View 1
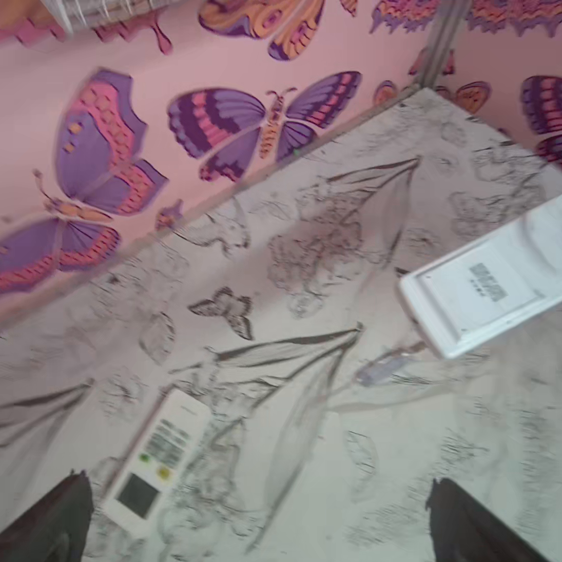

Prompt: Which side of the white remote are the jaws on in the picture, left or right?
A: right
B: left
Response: A

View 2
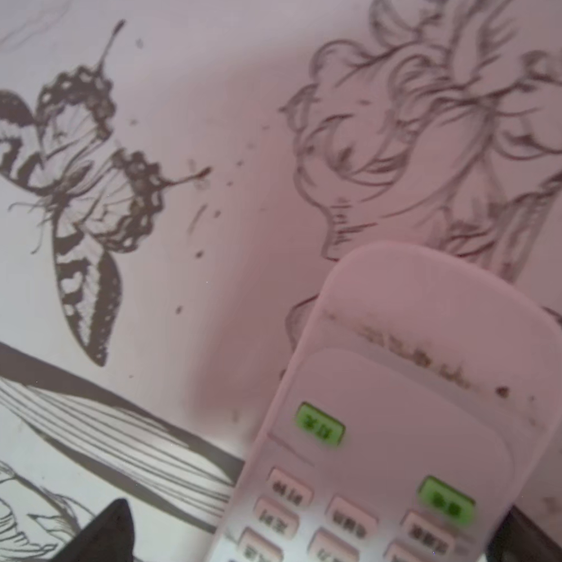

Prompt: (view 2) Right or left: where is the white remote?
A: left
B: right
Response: B

